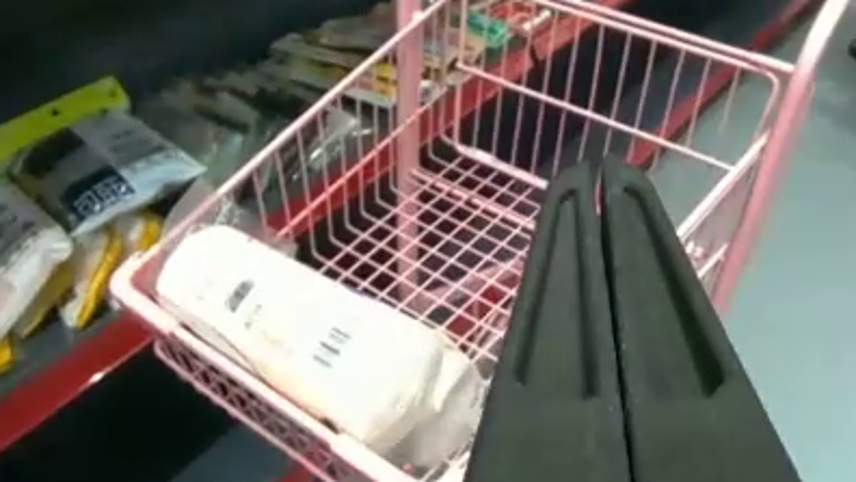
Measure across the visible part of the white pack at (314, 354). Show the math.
Real size ≈ 7.4 cm
Edges: (289, 398), (351, 292)
Size in the image = √((351 - 289)² + (398 - 292)²) = 123 px
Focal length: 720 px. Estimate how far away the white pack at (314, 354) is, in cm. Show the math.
Depth = focal length × real size / size in the image = 720 × 7.4 / 123 = 43.3 cm
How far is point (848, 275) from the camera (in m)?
1.251
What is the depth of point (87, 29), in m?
0.841
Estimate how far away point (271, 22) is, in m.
1.037
